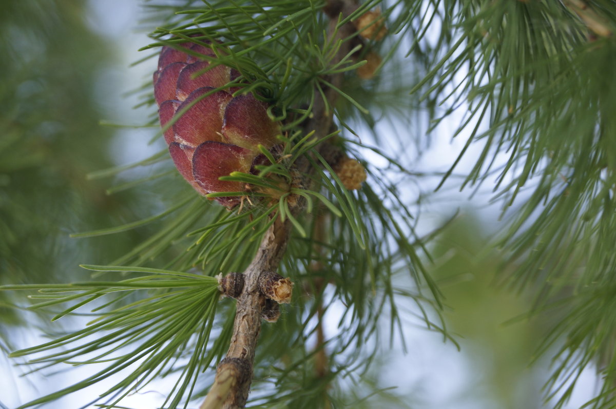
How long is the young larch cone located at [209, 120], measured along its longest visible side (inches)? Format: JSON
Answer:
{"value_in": 1.1}
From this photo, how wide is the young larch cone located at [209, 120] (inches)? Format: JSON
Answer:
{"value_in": 0.6}
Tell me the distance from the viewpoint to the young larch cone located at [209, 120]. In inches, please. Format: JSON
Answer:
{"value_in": 4.6}
